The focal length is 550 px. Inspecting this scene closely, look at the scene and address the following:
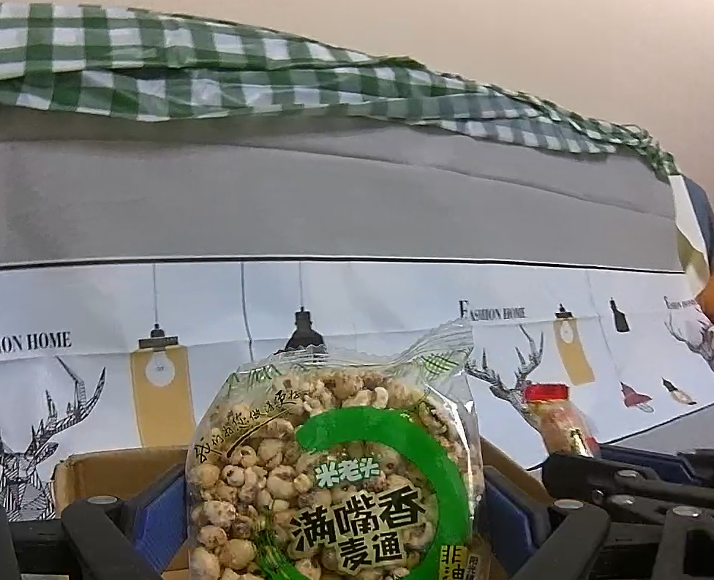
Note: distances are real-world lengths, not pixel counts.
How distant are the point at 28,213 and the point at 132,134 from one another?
0.130m

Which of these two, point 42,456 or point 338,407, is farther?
point 42,456

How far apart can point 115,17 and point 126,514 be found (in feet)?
1.907

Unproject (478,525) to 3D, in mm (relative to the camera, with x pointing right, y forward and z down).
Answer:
(30, 122, 57)

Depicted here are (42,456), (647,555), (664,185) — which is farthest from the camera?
(664,185)

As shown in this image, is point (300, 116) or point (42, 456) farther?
point (300, 116)

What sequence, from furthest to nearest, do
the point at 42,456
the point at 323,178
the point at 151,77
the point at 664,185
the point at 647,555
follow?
the point at 664,185
the point at 323,178
the point at 151,77
the point at 42,456
the point at 647,555

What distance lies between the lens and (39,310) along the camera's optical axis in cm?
46.1

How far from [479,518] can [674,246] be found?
123.2 cm

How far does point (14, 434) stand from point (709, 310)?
52.71 inches

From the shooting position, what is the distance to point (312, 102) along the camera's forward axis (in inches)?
23.72

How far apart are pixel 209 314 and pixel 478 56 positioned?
674 mm

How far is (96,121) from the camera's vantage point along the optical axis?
0.477 meters

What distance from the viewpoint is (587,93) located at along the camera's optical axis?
42.55 inches

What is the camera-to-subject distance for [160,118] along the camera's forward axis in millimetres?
496

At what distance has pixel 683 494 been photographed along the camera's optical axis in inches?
5.28

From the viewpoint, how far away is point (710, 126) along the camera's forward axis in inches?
58.99

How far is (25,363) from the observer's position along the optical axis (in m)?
0.452

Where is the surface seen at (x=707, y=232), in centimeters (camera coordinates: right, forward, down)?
(93.6, 123.4, -17.4)

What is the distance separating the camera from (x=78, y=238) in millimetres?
481

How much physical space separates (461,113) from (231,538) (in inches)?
28.03

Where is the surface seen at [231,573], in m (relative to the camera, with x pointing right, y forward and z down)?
(-0.030, 0.115, 0.067)

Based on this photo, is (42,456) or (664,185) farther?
(664,185)
